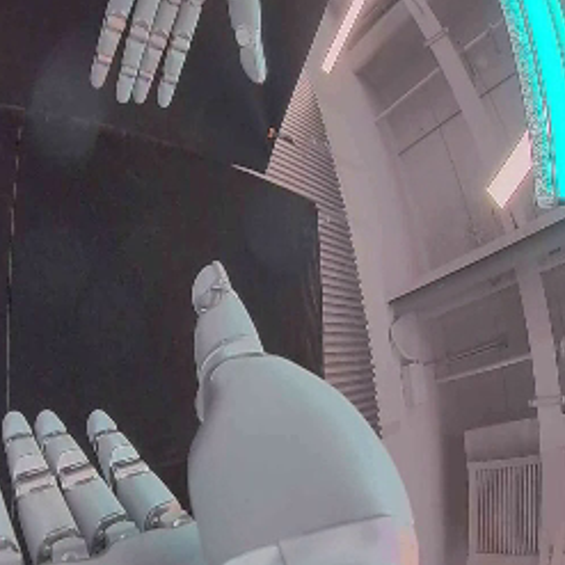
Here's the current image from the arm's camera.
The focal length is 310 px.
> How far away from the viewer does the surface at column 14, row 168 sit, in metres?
approx. 0.550 metres
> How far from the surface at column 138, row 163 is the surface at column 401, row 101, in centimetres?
approx. 245.8 centimetres
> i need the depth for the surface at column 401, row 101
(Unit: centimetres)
approx. 252.7 centimetres
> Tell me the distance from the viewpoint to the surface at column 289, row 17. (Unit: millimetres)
approx. 955 millimetres
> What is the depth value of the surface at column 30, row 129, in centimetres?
approx. 58.6 centimetres
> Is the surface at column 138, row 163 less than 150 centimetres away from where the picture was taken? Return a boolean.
true
